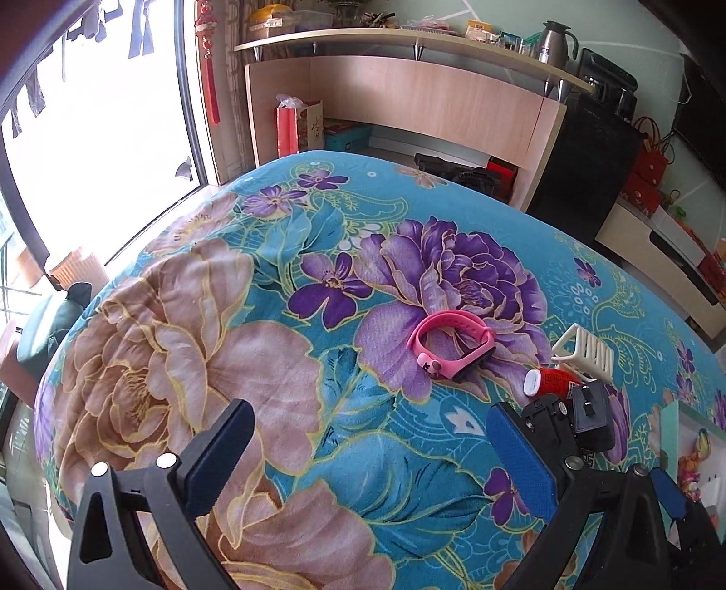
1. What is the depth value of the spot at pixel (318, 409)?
About 16.8 centimetres.
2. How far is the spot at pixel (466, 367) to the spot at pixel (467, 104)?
About 131.7 centimetres.
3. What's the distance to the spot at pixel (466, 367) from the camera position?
About 17.8 centimetres.
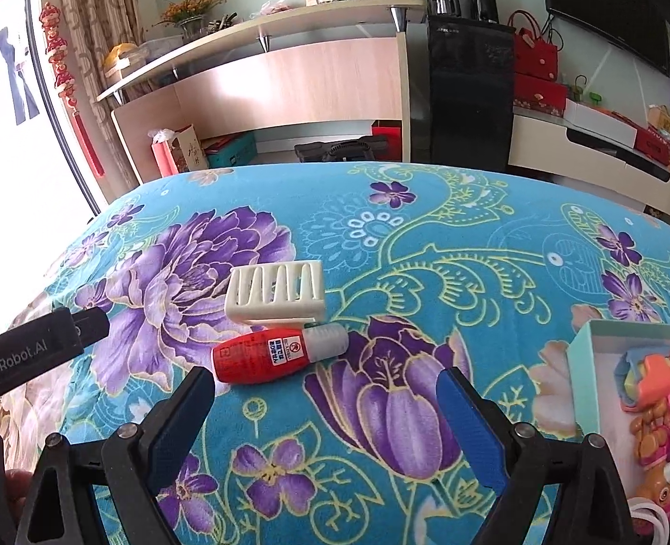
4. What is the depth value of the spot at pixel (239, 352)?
About 14.4 centimetres.
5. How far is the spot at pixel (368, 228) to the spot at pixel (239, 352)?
About 14.1 centimetres.
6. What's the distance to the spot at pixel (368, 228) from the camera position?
About 23.3 centimetres.
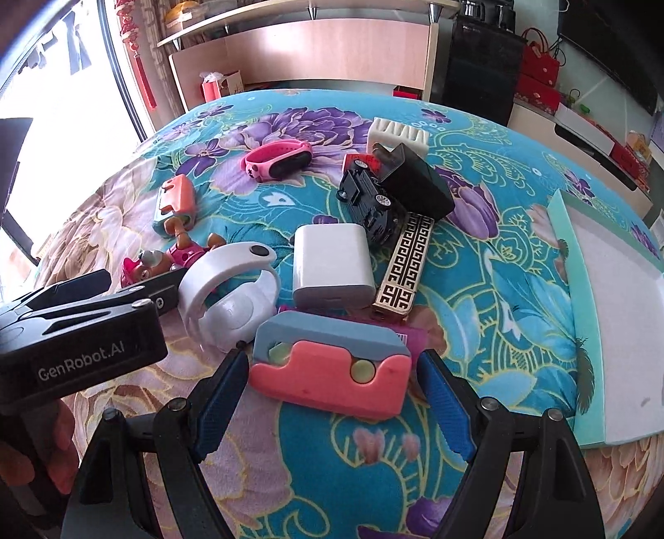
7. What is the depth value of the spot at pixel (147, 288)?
About 9.6 centimetres.
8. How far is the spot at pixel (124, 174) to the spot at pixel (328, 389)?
About 36.6 centimetres.
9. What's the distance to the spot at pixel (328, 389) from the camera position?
About 10.1 centimetres.
